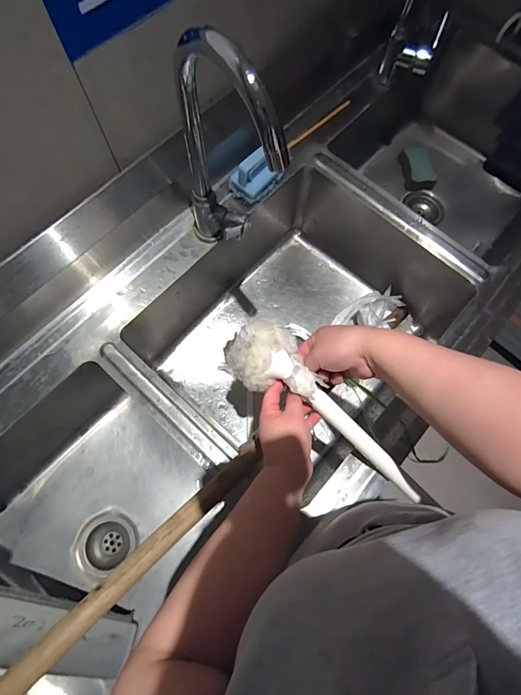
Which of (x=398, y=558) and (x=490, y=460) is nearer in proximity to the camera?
(x=398, y=558)

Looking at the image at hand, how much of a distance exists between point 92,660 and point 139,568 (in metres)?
0.368

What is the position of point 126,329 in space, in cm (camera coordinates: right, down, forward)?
(-23.0, -3.1, 61.3)

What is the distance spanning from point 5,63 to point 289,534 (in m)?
0.550

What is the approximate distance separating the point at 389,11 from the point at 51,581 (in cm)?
131.1

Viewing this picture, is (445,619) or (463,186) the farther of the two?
(463,186)

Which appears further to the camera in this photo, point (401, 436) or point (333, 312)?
point (333, 312)

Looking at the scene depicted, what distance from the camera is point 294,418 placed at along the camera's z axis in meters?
0.424

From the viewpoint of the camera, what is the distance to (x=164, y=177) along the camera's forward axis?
23.86 inches

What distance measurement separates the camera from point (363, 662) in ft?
0.585

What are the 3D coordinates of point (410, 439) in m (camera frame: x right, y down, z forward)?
(0.228, 0.140, 0.542)

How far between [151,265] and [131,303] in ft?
0.254

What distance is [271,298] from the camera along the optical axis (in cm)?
86.9

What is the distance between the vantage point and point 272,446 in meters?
0.406

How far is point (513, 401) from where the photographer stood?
0.284m

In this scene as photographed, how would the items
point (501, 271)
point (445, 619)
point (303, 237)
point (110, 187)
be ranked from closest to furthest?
point (445, 619), point (110, 187), point (501, 271), point (303, 237)

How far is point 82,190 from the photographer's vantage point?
0.505m

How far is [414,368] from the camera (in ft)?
1.136

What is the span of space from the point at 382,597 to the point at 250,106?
0.389 m

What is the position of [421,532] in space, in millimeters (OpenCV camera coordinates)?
(113, 130, 251)

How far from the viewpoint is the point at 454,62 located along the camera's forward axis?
0.863 meters

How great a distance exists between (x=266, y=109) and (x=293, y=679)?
0.406 meters

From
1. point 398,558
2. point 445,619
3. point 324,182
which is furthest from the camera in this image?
point 324,182
